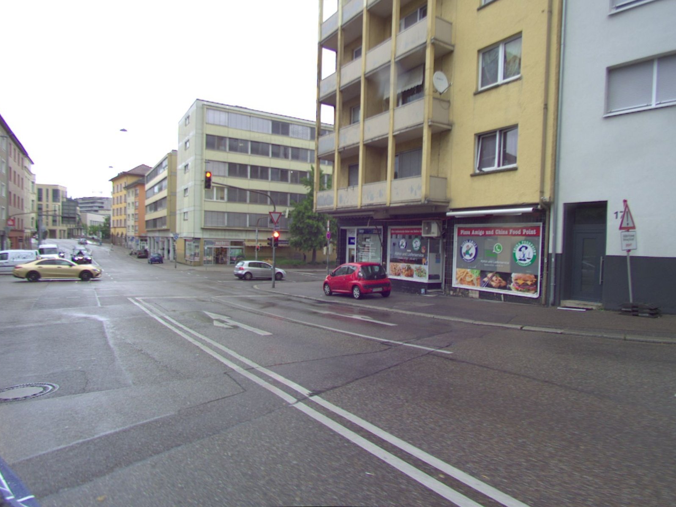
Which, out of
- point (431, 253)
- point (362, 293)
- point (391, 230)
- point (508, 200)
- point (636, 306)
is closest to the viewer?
point (636, 306)

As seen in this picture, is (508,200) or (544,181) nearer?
(544,181)

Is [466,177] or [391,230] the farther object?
[391,230]

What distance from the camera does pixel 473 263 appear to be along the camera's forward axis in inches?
639

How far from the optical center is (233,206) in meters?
51.9

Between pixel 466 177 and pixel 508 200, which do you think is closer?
pixel 508 200

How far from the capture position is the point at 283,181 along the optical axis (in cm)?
5534

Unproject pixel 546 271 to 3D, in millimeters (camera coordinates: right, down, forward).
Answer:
(6619, 538, 13610)

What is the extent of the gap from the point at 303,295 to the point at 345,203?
4803 mm

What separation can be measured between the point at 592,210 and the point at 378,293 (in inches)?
319

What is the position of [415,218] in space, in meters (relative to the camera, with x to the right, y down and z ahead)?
(3.41, -1.50, 18.58)

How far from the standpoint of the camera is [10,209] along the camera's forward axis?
179ft

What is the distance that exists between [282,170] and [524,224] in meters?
44.0

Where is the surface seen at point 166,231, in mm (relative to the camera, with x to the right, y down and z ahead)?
(-26289, -3303, 63843)

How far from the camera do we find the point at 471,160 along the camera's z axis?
51.4ft

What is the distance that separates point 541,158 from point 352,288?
26.8 ft

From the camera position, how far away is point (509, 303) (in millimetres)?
14388

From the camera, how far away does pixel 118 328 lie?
385 inches

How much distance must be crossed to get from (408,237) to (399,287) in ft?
8.92

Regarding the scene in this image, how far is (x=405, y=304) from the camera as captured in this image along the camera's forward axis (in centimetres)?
1519

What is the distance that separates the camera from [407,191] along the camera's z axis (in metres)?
16.9

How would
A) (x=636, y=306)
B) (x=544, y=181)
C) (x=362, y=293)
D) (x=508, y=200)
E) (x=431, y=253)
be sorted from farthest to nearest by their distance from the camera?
(x=431, y=253), (x=362, y=293), (x=508, y=200), (x=544, y=181), (x=636, y=306)

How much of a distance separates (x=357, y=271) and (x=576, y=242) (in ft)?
25.3
